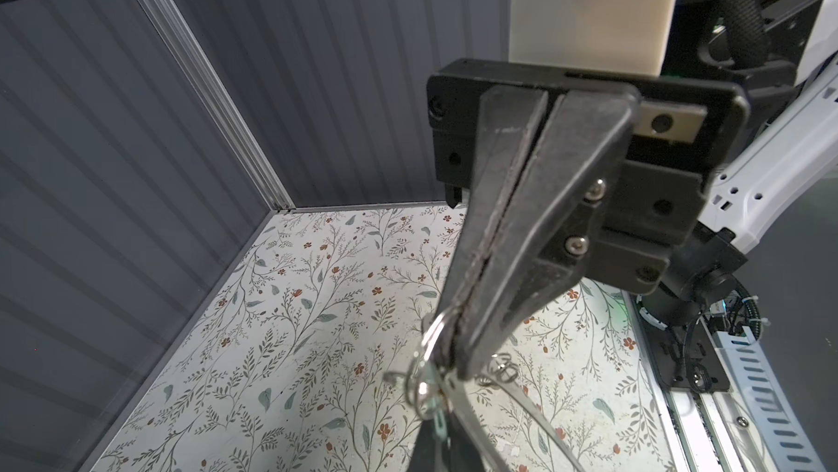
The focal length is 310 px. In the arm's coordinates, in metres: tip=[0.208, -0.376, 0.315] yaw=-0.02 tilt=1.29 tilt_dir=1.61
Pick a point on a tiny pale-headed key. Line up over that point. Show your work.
Tiny pale-headed key: pixel (438, 425)
Where the gripper would land: below the image
Offset right in the image ≈ 0.003 m
Offset up in the image ≈ -0.004 m
Image right, in the arm's axes = (cos(yaw), sin(yaw)) = (cos(-0.02), sin(-0.02)) = (1.000, -0.020)
Image up, in the arm's axes = (-sin(yaw), cos(yaw)) = (0.020, 1.000)
Move = offset right × image right + offset up × image up = 0.003 × (1.000, -0.020) + (-0.004) × (0.020, 1.000) = (0.003, -0.004) m
Target = tip + move = (0.208, -0.376) + (0.003, -0.004) = (0.211, -0.380) m
Distance to move = √(0.003² + (-0.004)²) = 0.005 m
Lined up to begin with (within 0.02 m)? 0.005 < 0.02, so yes
